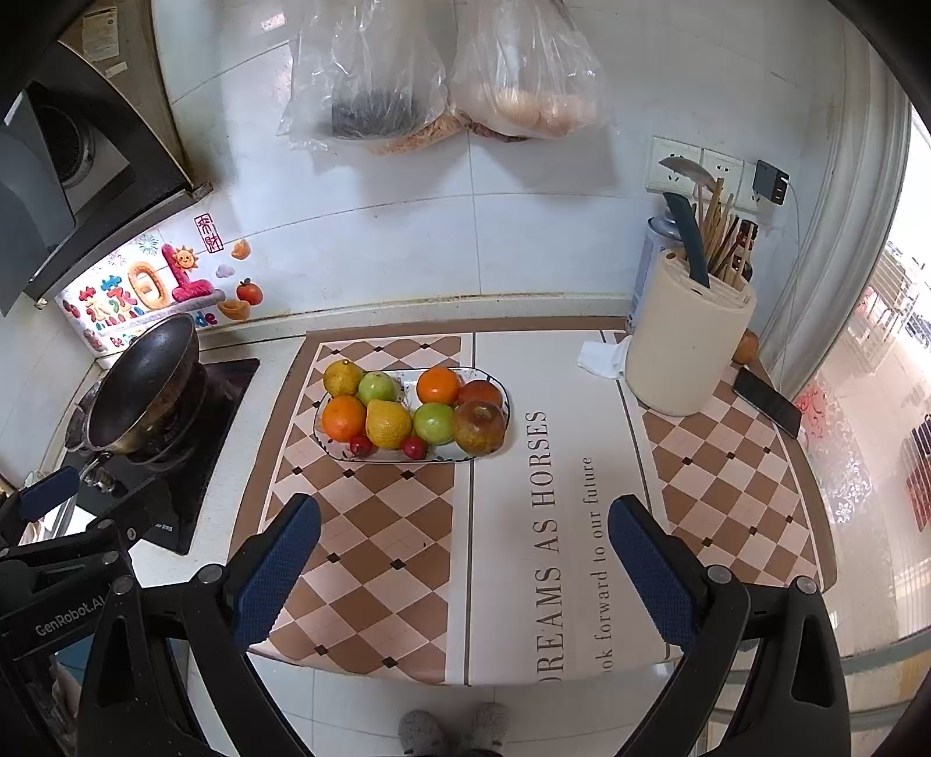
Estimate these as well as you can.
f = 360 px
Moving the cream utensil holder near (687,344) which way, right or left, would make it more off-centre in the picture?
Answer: right
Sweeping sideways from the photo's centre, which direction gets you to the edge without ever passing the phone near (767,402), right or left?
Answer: left
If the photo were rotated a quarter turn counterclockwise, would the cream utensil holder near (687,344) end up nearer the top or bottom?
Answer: top
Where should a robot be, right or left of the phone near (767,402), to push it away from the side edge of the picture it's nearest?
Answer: right
